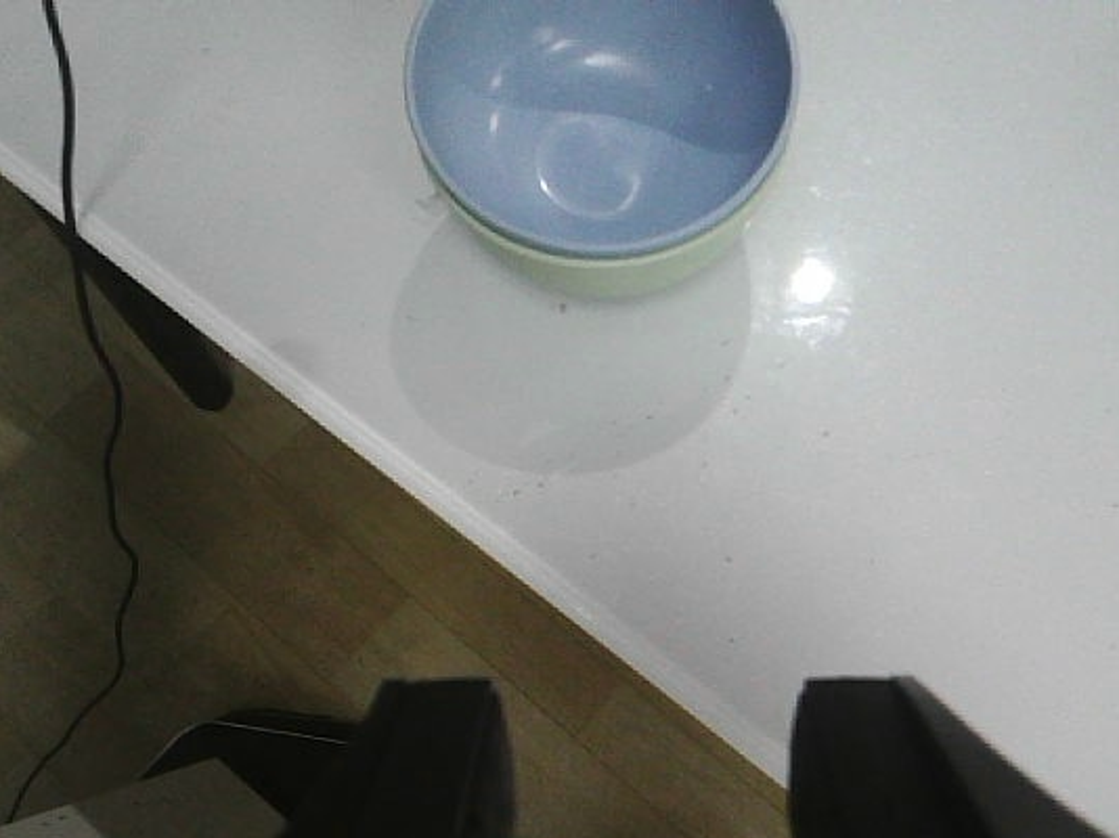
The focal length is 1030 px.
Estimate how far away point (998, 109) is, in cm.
43.8
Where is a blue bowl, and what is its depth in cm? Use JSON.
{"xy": [596, 116], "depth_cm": 42.9}
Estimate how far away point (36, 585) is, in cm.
118.9
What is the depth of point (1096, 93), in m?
0.44
